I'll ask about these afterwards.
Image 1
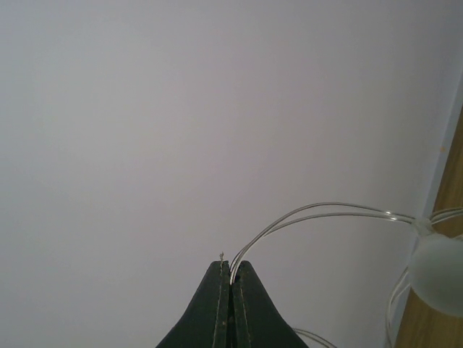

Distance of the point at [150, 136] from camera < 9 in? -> No.
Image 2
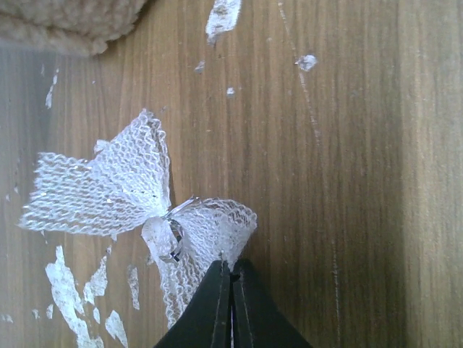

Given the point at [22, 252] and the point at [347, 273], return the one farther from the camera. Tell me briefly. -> Probably the point at [22, 252].
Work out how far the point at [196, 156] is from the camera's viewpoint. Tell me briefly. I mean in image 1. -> It's roughly 19.8 in from the lens.
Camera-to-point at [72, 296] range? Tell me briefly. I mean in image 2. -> Roughly 6.1 in.
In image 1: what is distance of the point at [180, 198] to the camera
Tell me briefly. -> It's roughly 20.3 in from the lens.
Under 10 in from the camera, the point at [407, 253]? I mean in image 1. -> No.
